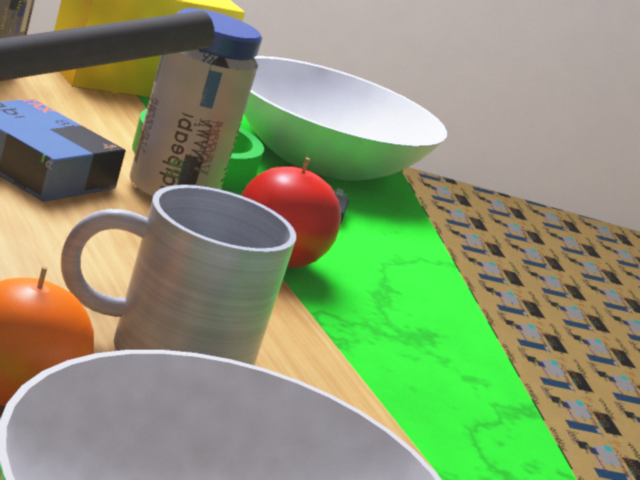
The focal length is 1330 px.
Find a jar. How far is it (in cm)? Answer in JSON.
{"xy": [197, 110], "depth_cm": 84.6}
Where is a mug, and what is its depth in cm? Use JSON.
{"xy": [191, 272], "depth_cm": 63.7}
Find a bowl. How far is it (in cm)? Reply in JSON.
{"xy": [340, 112], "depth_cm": 113.3}
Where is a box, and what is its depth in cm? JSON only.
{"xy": [54, 153], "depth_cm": 82.0}
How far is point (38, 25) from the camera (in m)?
4.024
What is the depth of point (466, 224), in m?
3.907
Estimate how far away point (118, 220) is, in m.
0.652
